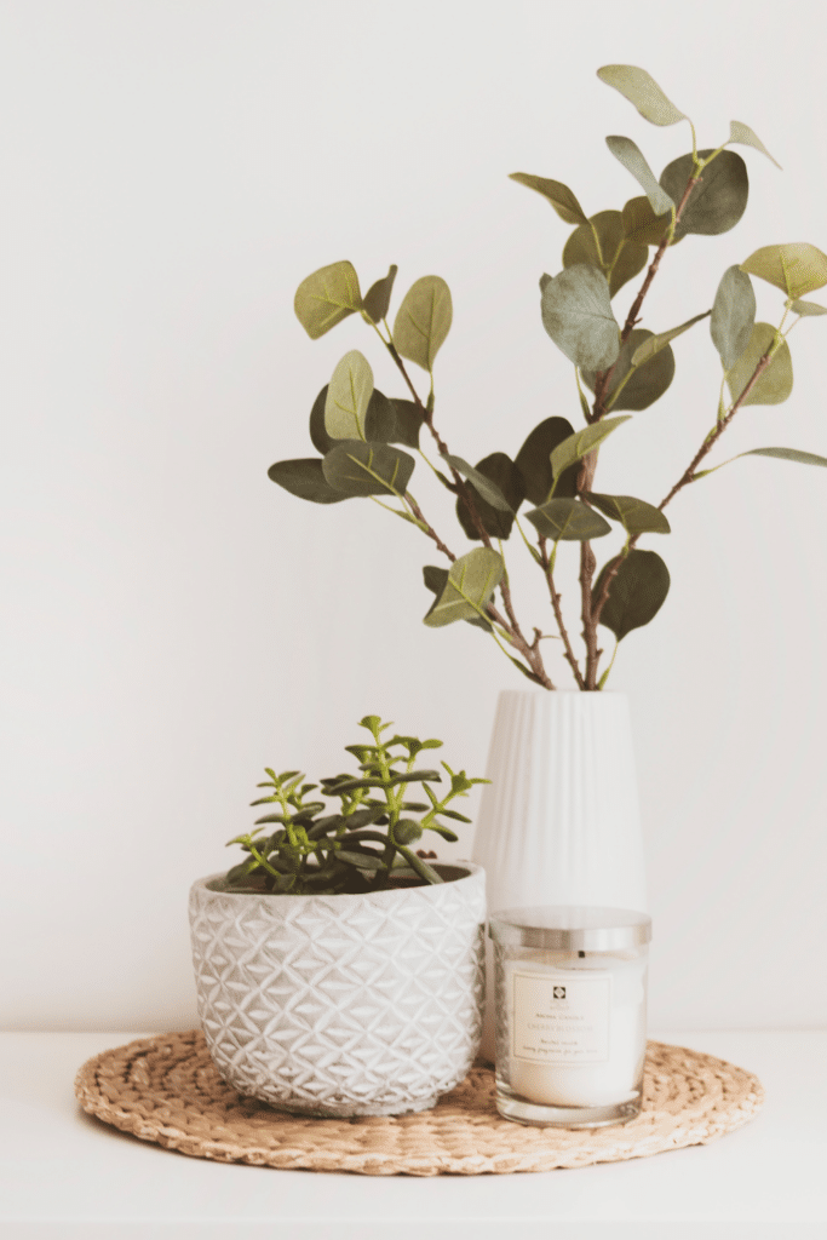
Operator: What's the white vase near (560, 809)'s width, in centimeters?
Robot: 9.2 centimeters
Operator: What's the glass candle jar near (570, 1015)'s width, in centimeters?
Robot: 7.8 centimeters
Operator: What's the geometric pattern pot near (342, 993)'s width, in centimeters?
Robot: 15.0 centimeters
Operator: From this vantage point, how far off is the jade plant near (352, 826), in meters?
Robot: 0.937 meters
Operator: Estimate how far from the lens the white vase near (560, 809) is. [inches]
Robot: 39.2 inches
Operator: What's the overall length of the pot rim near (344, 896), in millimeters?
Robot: 155 millimeters
